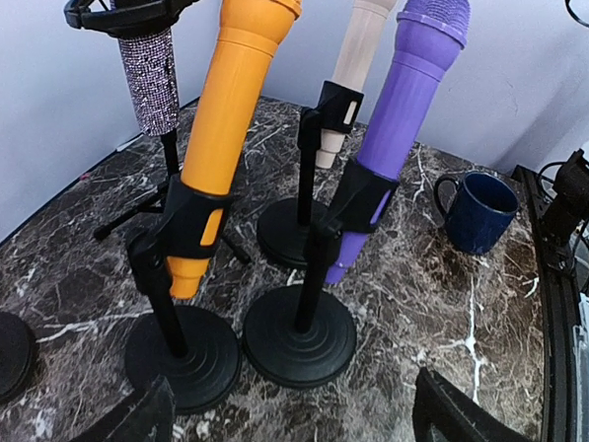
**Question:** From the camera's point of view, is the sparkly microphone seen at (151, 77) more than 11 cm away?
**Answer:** Yes.

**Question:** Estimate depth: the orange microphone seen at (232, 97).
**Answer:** Approximately 18.0 cm.

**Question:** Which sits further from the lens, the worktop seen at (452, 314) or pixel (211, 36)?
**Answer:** Pixel (211, 36).

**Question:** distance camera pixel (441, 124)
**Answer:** Approximately 66.8 cm.

